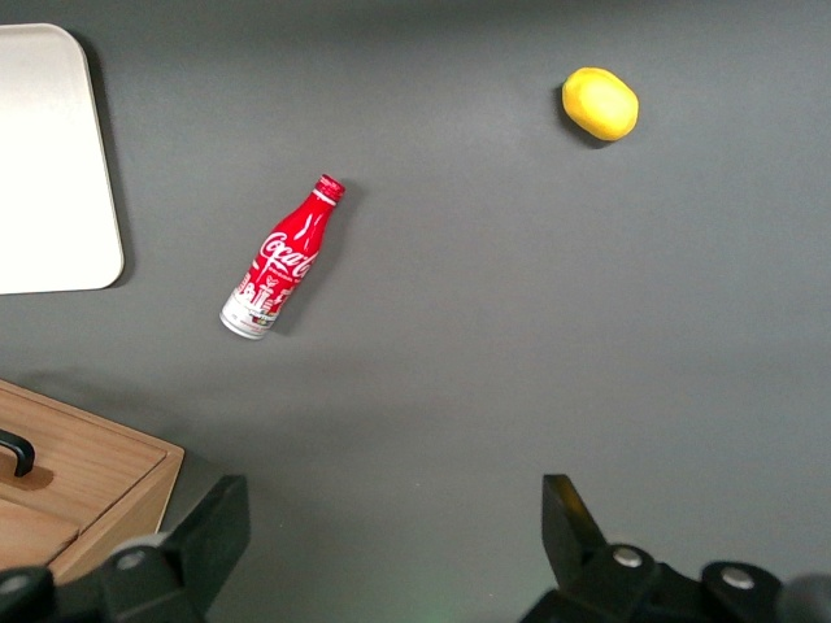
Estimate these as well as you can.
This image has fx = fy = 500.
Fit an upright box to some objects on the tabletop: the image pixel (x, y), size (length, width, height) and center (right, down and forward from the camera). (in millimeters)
1. red coca-cola bottle: [292, 245], [191, 52, 48], [-136, -57, 536] mm

